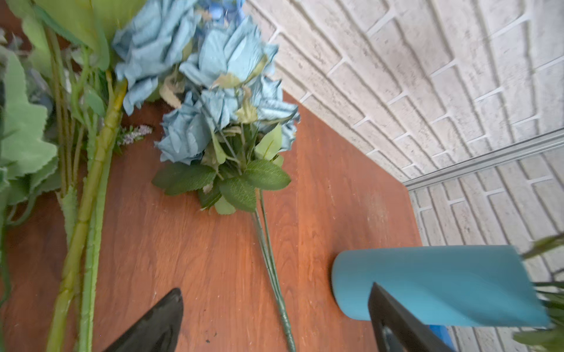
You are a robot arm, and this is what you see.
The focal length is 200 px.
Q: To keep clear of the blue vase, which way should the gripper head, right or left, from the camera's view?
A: Left
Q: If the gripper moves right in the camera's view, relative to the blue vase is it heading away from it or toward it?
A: Toward it
